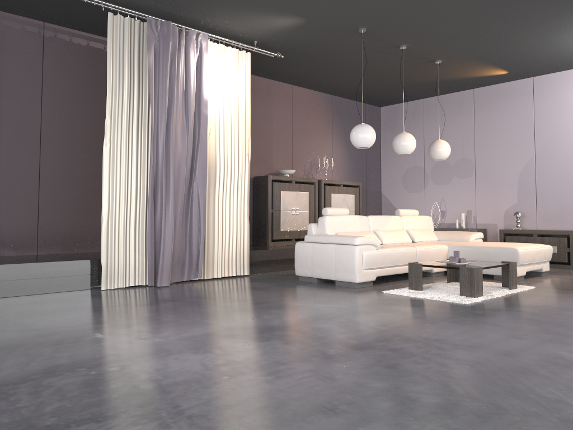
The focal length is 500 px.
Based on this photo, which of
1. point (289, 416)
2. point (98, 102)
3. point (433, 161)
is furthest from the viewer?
point (433, 161)

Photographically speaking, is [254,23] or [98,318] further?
[254,23]

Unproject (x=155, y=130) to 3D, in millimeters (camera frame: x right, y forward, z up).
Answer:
(-1406, 5311, 640)

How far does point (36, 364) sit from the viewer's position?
2.45 m

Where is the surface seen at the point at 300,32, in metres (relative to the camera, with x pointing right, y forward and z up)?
(0.17, 6.07, 1.94)

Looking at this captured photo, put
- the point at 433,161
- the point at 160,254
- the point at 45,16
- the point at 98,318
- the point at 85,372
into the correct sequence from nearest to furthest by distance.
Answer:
the point at 85,372 → the point at 98,318 → the point at 160,254 → the point at 45,16 → the point at 433,161

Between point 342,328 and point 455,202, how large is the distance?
6.24 metres

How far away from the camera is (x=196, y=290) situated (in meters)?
4.98

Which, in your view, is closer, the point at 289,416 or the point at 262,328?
the point at 289,416

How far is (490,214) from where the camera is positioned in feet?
27.6

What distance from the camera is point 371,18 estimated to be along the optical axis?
5642 millimetres

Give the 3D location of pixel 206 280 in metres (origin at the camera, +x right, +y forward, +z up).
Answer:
(-0.92, 5.74, -1.04)

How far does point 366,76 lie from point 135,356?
6.38 meters

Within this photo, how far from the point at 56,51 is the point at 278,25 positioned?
2.65 m

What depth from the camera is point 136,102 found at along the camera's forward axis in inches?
208

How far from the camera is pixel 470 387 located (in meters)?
2.13

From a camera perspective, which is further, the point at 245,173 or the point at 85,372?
the point at 245,173

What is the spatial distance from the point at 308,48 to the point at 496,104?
3728 mm

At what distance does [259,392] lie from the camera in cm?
207

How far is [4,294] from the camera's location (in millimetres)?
4498

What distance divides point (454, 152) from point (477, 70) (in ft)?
5.67

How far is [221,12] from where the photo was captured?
549 cm

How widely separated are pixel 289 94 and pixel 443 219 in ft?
11.8
